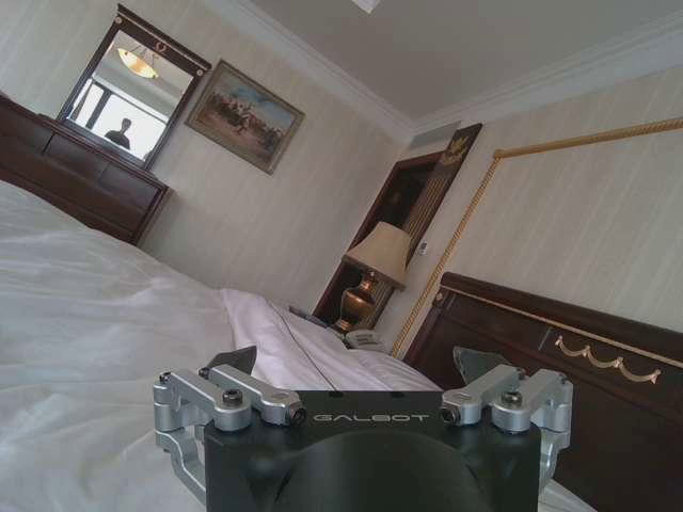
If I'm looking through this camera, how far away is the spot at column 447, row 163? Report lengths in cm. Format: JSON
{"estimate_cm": 294.6}

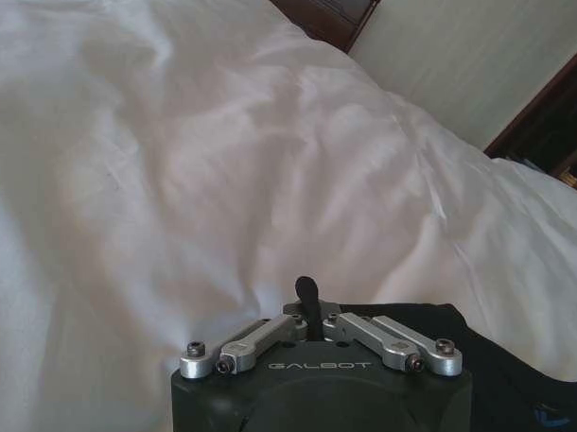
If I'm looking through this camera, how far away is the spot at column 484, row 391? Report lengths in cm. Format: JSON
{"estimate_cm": 24.1}

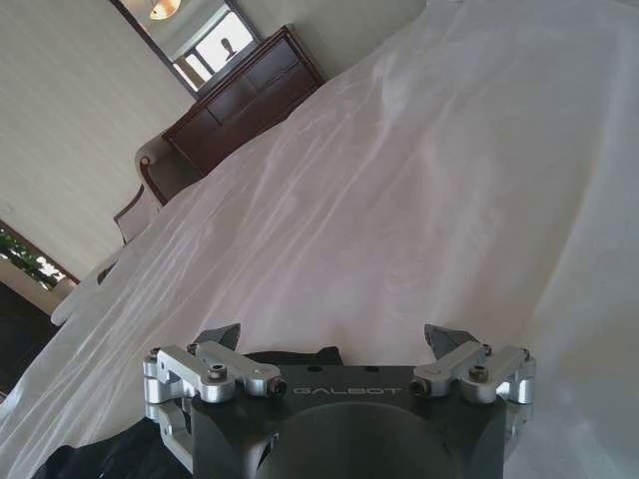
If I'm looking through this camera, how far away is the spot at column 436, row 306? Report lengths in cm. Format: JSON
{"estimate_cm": 23.0}

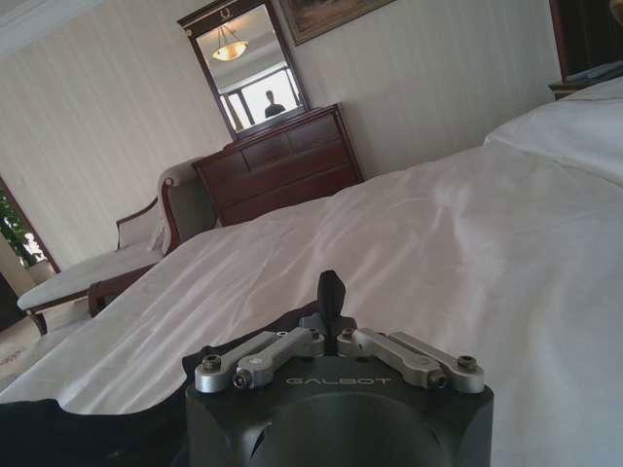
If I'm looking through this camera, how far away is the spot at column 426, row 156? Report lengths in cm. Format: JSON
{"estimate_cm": 305.9}

